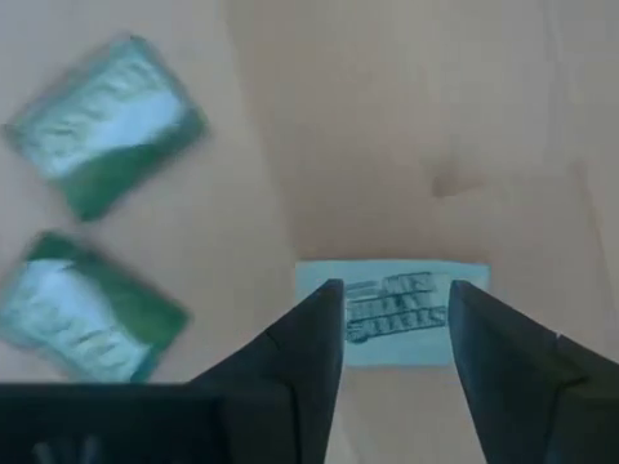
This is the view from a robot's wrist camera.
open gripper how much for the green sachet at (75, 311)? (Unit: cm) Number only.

3.7

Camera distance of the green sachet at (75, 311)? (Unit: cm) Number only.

12.9

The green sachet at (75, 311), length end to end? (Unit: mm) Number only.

53

